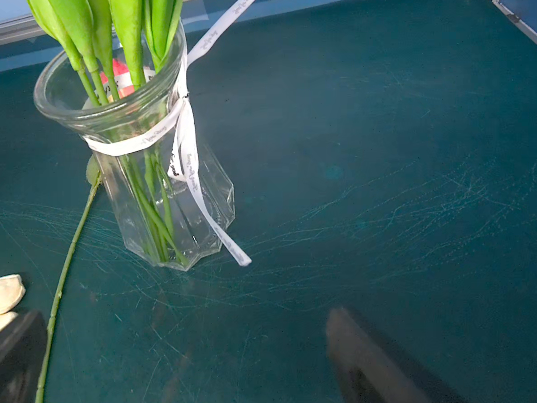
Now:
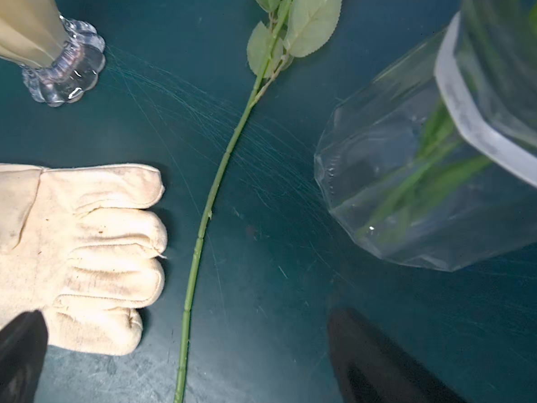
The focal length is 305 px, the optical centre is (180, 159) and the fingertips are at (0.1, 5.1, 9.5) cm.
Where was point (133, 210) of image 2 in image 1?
out of view
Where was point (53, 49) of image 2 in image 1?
out of view
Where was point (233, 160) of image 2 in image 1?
[79, 247]
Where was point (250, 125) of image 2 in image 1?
[90, 219]
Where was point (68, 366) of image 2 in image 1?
out of view
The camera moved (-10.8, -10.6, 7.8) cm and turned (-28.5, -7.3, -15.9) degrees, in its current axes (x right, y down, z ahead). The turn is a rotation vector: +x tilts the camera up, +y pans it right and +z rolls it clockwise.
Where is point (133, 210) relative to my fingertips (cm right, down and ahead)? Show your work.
In image 1: out of view, so can't triangulate
Depth by eye ≈ 25.9 cm
Right of the camera ≈ -4.0 cm
Down from the camera ≈ 4.1 cm
From the fingertips = (right, down, depth) − fingertips = (-4.0, 4.1, 25.9) − (0.1, 5.1, 9.5) = (-4.1, -1.0, 16.4) cm
Is that point where the fingertips would close? no
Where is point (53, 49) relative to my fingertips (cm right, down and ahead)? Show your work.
In image 1: out of view, so can't triangulate
Depth by eye ≈ 27.1 cm
Right of the camera ≈ -11.3 cm
Down from the camera ≈ -9.0 cm
From the fingertips = (right, down, depth) − fingertips = (-11.3, -9.0, 27.1) − (0.1, 5.1, 9.5) = (-11.4, -14.1, 17.6) cm
Is that point where the fingertips would close? no
